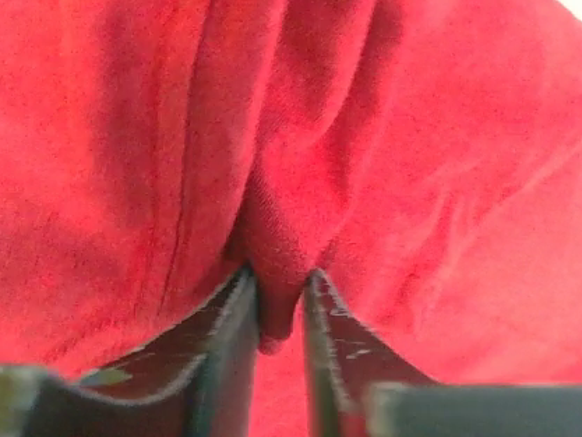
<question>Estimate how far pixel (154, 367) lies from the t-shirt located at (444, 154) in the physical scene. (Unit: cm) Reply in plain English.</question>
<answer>About 12.0 centimetres apart.</answer>
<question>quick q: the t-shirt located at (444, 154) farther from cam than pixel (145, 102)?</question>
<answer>yes</answer>
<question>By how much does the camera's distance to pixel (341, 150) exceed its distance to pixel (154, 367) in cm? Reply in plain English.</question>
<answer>7.4 centimetres behind.</answer>
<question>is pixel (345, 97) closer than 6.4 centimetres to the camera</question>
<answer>no</answer>
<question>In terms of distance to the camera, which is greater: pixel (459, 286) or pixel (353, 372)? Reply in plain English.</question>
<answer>It would be pixel (459, 286).</answer>
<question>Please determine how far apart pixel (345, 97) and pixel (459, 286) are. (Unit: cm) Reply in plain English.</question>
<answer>The distance is about 9.6 centimetres.</answer>
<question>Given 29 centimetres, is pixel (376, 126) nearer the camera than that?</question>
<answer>yes</answer>
